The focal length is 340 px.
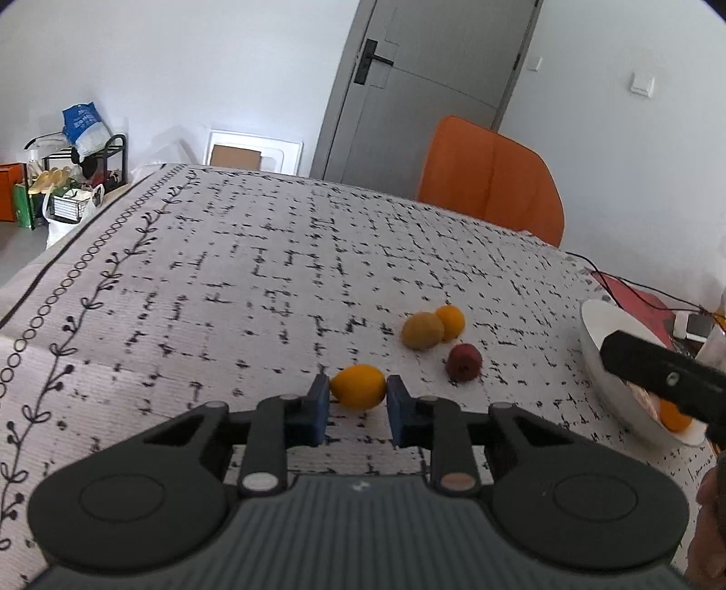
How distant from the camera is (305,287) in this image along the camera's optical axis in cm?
23.9

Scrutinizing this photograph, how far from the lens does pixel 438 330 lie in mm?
219

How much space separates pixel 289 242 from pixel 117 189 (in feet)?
5.137

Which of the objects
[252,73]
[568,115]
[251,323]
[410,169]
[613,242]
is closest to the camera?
[251,323]

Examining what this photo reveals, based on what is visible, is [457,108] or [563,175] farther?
[457,108]

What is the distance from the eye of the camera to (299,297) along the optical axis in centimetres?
22.8

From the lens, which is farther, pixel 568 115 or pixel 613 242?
pixel 568 115

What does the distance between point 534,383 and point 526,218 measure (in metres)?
0.709

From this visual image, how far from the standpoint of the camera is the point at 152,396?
0.137 m

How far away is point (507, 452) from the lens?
72mm

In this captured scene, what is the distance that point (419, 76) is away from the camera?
1341mm

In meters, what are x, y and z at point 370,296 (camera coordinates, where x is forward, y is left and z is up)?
(0.251, -0.008, 0.005)

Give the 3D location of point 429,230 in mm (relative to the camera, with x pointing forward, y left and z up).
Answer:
(399, -83, 88)

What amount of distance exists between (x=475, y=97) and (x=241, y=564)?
187.0 cm

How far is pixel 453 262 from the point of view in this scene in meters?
0.350

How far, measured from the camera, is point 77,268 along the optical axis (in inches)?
7.15

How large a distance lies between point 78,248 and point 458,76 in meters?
1.735

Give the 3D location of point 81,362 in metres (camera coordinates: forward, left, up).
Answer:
(0.132, 0.148, -0.031)

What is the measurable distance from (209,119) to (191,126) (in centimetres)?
9.9

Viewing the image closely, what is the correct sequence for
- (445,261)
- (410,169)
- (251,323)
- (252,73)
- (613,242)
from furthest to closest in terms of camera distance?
(410,169), (252,73), (613,242), (445,261), (251,323)

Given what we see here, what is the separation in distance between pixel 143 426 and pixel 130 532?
106 millimetres

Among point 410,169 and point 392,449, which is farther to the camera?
point 410,169

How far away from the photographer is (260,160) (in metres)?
1.476
